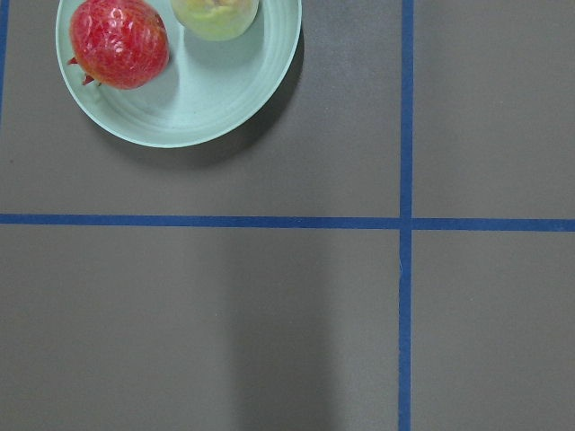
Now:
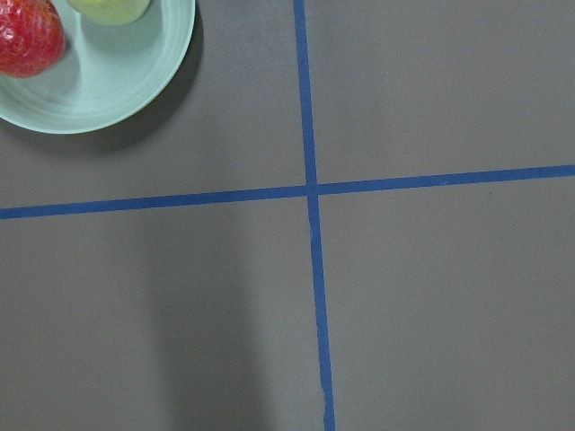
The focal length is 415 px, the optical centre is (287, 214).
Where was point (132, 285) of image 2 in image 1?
[210, 304]
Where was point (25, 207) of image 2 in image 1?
[115, 215]
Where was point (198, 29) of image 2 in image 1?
[300, 47]
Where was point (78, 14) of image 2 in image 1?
[182, 28]
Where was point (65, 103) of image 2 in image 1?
[162, 116]
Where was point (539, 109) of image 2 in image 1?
out of view
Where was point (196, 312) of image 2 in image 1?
[271, 340]
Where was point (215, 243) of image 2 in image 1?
[297, 270]
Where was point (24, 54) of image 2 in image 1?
[131, 67]
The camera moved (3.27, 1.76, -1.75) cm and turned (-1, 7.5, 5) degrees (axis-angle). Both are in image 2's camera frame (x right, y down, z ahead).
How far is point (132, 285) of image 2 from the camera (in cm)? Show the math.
Same point in image 1: (210, 304)
Lens distortion: small
With the camera's turn undone = (210, 304) rotated by (1, -7.5, -5) degrees = (161, 308)
Shift in x = 161 - 132 = 29 px
Pixels from centre = 161 - 287 = -126 px
Depth = (focal length * move right - pixels from centre * move ahead) / shift = (415 * 3.27 - (-126) * (-1.75)) / 29 = (1357.05 - 220.5) / 29 = 1136.55 / 29 = 39.2 cm
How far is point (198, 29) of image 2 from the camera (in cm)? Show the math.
Same point in image 1: (300, 47)
Lens distortion: small
With the camera's turn undone = (300, 47) rotated by (1, -7.5, -5) degrees = (230, 39)
Shift in x = 230 - 198 = 32 px
Pixels from centre = 230 - 287 = -57 px
Depth = (focal length * move right - pixels from centre * move ahead) / shift = (415 * 3.27 - (-57) * (-1.75)) / 32 = (1357.05 - 99.75) / 32 = 1257.3 / 32 = 39.3 cm
